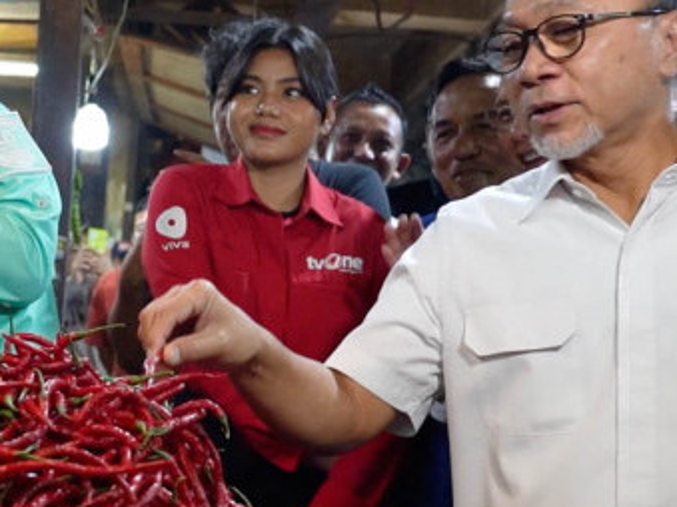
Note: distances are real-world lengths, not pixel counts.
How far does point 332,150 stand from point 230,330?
9.30ft

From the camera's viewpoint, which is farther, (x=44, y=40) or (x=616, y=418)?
(x=44, y=40)

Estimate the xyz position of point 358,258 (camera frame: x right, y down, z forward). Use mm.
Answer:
(58, 16, 3264)

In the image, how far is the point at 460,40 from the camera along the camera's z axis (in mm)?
9434

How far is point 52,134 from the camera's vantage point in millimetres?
5401

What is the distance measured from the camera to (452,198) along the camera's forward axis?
12.6ft

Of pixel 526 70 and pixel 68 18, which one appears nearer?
pixel 526 70

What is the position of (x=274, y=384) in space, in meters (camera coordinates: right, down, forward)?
(-0.13, 0.27, 2.15)

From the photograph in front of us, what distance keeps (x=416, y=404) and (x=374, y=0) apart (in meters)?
6.98

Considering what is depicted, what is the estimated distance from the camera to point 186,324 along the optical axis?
6.57 feet

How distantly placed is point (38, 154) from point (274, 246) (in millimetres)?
804

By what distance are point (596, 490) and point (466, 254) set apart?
576 millimetres

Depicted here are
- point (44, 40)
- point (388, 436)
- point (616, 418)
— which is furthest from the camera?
point (44, 40)

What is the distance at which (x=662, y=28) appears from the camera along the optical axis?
7.86 feet

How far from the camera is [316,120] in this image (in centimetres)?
340

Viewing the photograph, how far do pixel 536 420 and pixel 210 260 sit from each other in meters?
1.23

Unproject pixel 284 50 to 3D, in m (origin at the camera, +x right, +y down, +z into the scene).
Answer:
(-0.17, -0.65, 3.38)

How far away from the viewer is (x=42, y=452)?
59.0 inches

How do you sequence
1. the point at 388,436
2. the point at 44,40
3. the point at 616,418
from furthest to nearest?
the point at 44,40 > the point at 388,436 > the point at 616,418

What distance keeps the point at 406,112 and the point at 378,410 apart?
33.3 ft

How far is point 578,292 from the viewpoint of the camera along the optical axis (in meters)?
2.32

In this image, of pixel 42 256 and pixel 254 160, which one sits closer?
pixel 42 256

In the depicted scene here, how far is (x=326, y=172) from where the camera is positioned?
387 centimetres
